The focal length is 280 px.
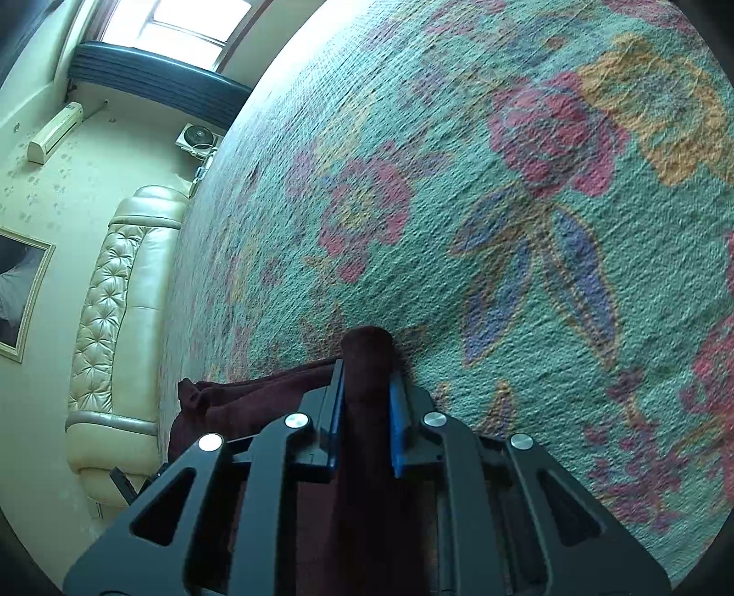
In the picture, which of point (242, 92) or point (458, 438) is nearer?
point (458, 438)

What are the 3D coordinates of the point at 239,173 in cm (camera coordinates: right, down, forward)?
(-24.3, -23.9, 45.6)

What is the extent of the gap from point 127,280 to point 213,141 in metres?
1.836

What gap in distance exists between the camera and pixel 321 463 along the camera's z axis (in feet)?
0.212

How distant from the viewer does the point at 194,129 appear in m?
2.155

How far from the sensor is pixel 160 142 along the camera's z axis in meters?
2.084

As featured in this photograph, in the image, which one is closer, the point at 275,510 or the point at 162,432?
the point at 275,510

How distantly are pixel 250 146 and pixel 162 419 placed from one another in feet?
3.631

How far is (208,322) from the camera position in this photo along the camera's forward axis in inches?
14.92

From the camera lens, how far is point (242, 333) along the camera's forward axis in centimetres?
25.5

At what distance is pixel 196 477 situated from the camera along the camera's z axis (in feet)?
0.163

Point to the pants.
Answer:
[367,358]

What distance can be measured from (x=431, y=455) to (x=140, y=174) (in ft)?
10.031

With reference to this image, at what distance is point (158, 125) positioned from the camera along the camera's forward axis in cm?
211.7

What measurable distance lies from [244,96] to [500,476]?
10.891ft

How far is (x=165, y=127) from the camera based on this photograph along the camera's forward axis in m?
2.175

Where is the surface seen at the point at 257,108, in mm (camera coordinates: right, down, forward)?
(-290, -503, 575)

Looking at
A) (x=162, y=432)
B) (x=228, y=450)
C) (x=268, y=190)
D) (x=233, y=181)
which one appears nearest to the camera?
(x=228, y=450)
